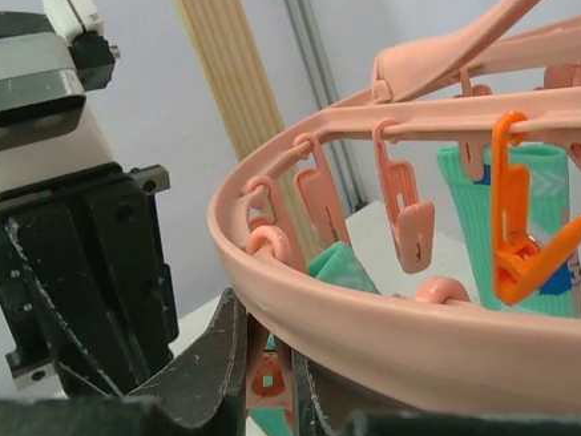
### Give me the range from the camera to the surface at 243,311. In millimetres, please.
Its depth is about 123 millimetres.

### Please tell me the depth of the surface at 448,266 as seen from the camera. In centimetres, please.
I'd estimate 74.2 centimetres.

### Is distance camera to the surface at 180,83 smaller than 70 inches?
yes

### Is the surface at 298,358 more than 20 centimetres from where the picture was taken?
no

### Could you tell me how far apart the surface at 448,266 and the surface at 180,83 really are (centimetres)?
Approximately 47.5 centimetres.

